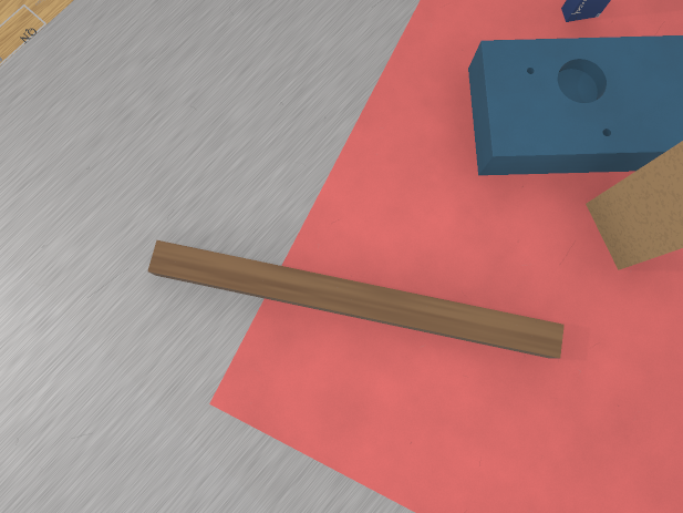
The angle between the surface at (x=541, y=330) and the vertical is 90 deg.
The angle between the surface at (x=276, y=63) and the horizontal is 0 deg.
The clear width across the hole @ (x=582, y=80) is 3.2 centimetres.
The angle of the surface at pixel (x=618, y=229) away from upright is 0 deg.
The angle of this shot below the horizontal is 78 deg.
